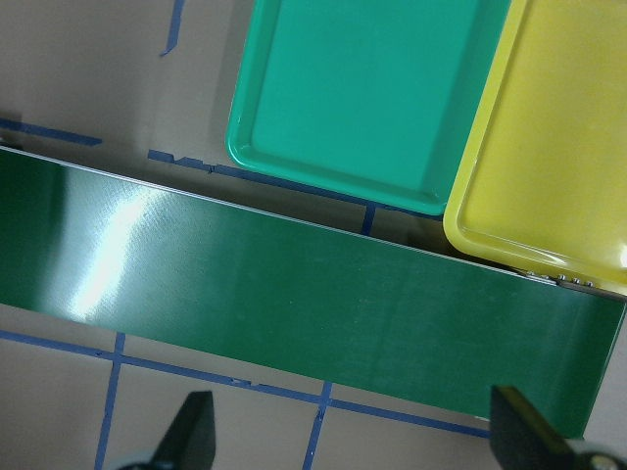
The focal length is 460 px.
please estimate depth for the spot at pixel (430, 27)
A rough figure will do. About 47 centimeters from the camera.
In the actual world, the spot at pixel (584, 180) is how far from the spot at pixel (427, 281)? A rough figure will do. They're about 22 centimeters apart.
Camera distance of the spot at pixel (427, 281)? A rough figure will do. Around 44 centimeters.
